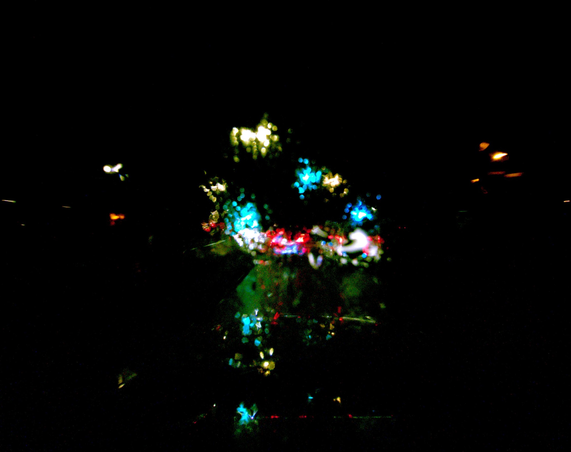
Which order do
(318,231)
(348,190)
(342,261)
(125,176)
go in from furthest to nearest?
(318,231)
(125,176)
(348,190)
(342,261)

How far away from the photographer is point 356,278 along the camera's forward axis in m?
8.10

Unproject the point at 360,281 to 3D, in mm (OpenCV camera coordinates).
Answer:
(2736, 1984, 8128)

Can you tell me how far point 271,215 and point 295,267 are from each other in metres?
59.5

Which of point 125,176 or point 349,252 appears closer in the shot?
point 349,252

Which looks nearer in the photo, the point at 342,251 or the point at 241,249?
the point at 342,251

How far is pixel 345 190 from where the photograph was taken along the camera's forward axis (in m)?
16.9

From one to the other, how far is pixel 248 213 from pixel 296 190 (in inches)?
1742

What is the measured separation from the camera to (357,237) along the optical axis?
8.31m

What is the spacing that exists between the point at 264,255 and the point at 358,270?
4.18m

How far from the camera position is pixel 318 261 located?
10980 mm

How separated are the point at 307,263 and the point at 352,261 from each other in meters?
2.45

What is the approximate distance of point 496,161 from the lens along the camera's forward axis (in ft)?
43.0

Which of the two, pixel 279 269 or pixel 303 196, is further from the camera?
pixel 303 196

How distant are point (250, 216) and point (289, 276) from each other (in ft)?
23.5

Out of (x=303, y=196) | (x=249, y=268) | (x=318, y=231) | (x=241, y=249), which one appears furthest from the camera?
(x=303, y=196)

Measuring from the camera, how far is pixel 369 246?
27.1 ft

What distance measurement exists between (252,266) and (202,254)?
6.66 metres

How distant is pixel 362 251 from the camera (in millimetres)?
8259

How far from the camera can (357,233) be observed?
841 centimetres

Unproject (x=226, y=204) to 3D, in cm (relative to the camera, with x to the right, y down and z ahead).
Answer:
(-843, -303, 3275)

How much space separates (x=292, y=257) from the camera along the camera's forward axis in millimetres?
10256

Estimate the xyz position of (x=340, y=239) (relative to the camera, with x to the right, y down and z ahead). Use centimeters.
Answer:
(208, 51, 840)
